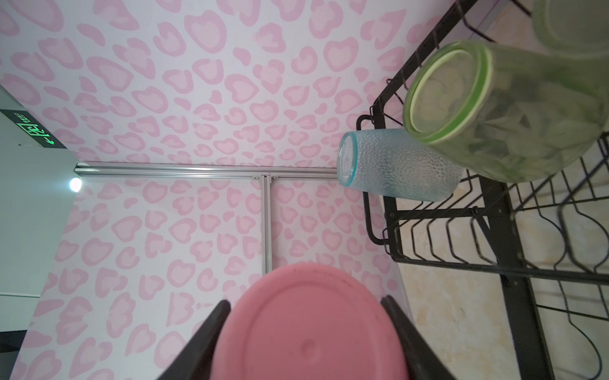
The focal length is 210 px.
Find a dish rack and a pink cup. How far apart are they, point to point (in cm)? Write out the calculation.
Dish rack: at (489, 205), depth ~ 31.3 cm
Pink cup: at (307, 326), depth ~ 6.8 cm
Difference in the image plane ~ 27.4 cm
Depth difference = 31.3 - 6.8 = 24.5 cm
Straight-line distance = sqrt(difference in the image plane**2 + depth difference**2) = sqrt(27.4**2 + 24.5**2) = 36.8 cm
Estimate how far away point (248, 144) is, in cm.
65.7
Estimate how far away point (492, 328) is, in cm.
38.0
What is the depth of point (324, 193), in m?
0.794
